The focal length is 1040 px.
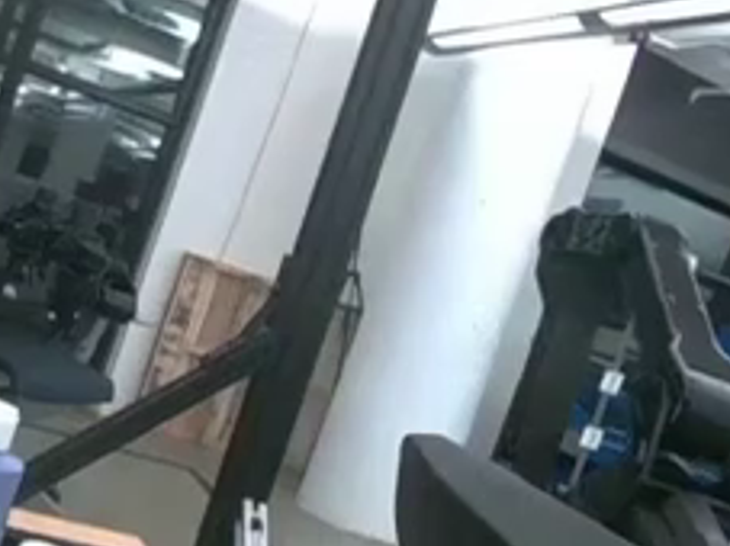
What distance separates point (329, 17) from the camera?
13.298 feet

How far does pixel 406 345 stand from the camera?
398.4 cm

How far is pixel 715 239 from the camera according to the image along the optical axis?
476.9 centimetres

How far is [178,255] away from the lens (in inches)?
157.77

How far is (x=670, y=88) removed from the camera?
4.685m

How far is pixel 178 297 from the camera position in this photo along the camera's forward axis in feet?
13.101

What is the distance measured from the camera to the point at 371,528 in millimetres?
4021

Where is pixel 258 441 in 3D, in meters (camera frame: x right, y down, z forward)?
(-0.082, 0.128, 0.783)

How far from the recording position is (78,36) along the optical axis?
384.2 cm

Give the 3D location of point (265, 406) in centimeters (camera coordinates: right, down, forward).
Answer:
(-7.8, 10.1, 78.6)

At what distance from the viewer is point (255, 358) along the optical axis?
0.783 m

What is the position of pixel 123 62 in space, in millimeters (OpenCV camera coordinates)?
(-930, -807, 3917)
